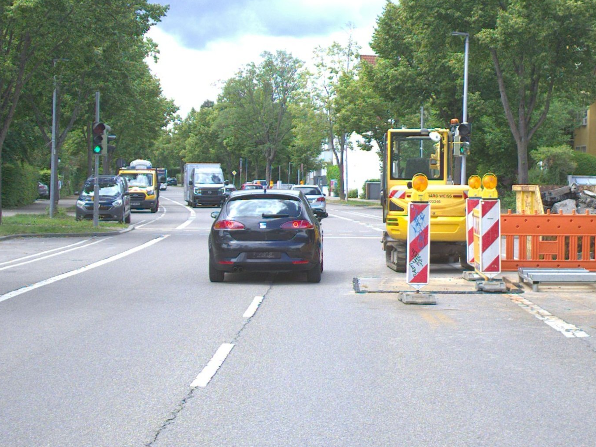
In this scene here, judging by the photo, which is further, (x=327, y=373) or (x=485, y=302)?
(x=485, y=302)

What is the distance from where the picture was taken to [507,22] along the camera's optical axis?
49.0 meters

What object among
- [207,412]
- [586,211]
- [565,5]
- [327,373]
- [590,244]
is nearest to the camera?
[207,412]

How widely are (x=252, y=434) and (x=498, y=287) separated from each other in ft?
39.8

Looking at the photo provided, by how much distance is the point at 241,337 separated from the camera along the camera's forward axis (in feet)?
49.6

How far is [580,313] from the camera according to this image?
711 inches

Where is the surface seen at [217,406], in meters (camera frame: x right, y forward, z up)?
(-0.56, 10.48, -1.27)

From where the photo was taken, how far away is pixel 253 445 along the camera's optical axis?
8.87 m

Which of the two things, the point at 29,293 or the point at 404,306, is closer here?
the point at 404,306

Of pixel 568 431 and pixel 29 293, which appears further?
pixel 29 293

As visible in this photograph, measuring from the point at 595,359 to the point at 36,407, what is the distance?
5.35 m

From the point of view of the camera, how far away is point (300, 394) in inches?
434

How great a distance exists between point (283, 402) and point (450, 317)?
6994 mm

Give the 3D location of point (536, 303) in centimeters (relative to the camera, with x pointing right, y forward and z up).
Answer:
(313, 1968, -104)

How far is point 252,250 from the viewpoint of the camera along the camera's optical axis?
2213 centimetres

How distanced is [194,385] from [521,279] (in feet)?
41.3

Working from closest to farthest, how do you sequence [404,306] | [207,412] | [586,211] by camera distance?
1. [207,412]
2. [404,306]
3. [586,211]

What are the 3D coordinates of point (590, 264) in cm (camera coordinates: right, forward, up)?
(461, 2356, -64)

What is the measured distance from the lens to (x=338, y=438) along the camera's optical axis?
364 inches

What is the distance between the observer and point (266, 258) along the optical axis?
872 inches

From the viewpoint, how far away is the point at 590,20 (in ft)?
156

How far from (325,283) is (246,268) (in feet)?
4.04

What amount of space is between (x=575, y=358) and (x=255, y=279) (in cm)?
1133
